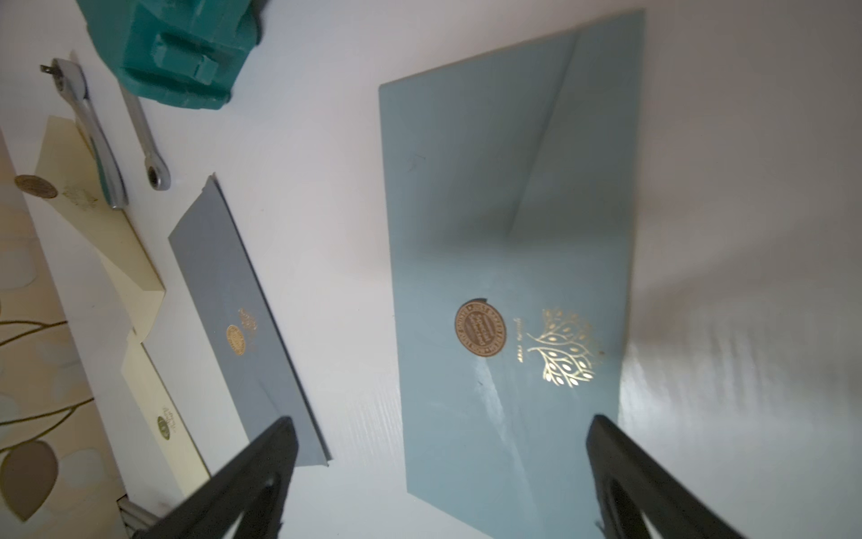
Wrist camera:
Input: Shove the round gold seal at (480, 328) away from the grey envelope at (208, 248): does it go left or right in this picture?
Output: right
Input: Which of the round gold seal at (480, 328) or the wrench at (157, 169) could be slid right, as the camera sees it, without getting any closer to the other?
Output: the round gold seal
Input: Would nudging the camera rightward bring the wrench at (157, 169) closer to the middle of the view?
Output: no
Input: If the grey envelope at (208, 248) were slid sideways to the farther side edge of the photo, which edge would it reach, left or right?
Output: right
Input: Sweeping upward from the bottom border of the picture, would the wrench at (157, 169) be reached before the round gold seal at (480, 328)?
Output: no
